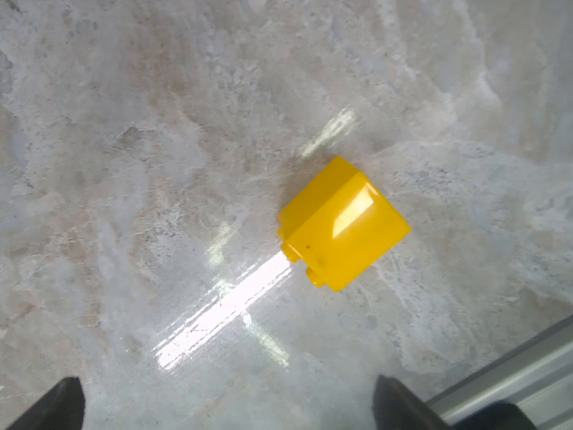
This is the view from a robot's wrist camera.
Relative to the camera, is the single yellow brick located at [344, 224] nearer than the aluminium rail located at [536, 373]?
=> Yes
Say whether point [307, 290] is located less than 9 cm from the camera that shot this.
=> No
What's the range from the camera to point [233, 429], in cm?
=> 20.3 cm
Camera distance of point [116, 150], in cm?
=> 13.9 cm
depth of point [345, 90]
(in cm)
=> 14.5 cm
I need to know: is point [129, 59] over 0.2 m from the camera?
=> No
